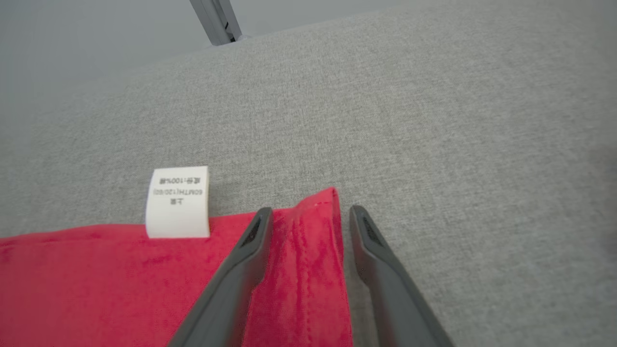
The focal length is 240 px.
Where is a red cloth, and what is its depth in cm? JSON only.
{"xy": [101, 286], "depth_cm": 10.4}
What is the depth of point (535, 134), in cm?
11.4
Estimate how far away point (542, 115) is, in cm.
11.9
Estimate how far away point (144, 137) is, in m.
0.155
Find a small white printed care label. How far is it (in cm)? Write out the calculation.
Pixel: (176, 205)
Edges: (176, 167), (177, 237)
Apparent size = √((177 − 176)² + (237 − 167)²) = 70 px
Actual size ≈ 3.2 cm
Distance from the camera = focal length × actual size ÷ apparent size = 240 × 3.2 ÷ 70 = 11.0 cm
